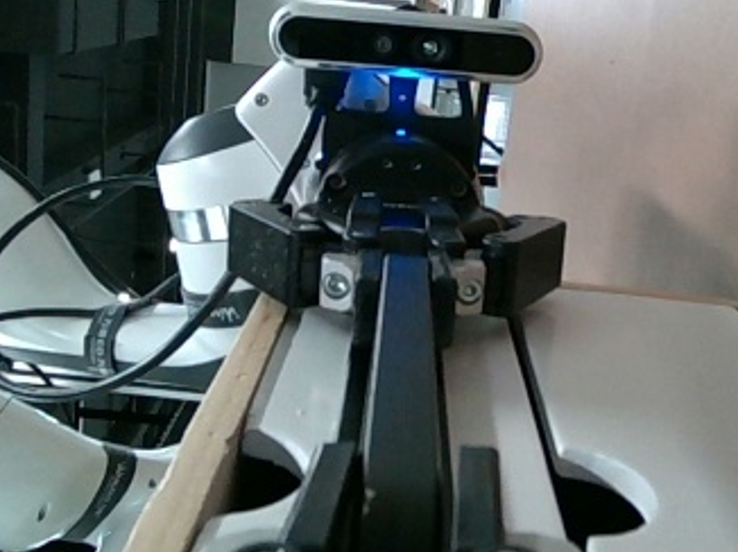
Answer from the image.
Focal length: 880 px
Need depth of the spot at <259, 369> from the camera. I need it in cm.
Roughly 26.1 cm.
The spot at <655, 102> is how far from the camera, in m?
Roughly 0.554 m.
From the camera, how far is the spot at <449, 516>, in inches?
Roughly 6.1 in.
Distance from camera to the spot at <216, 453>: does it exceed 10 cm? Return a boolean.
True
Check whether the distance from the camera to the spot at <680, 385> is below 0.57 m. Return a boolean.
True
